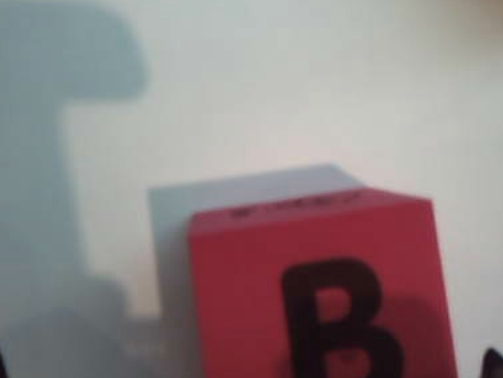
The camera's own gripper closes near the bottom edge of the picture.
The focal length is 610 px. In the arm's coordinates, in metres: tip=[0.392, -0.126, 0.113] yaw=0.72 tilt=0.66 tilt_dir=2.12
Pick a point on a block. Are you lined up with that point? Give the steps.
Block: pixel (328, 346)
Where the gripper would land if lowered vertically: (235, 339)
Gap right in the image ≈ 0.019 m
Gap up in the image ≈ -0.002 m
Image right, in the arm's axes = (cos(yaw), sin(yaw)) = (cos(0.72), sin(0.72)) = (0.752, 0.659)
Image up, in the arm's axes = (-sin(yaw), cos(yaw)) = (-0.659, 0.752)
Move = gap right × image right + gap up × image up = 0.019 × (0.752, 0.659) + (-0.002) × (-0.659, 0.752) = (0.016, 0.011) m
Target = tip + move = (0.392, -0.126) + (0.016, 0.011) = (0.408, -0.115) m
Length of the move = √(0.016² + 0.011²) = 0.019 m
Lined up (within 0.02 m)? 0.019 < 0.02, so yes
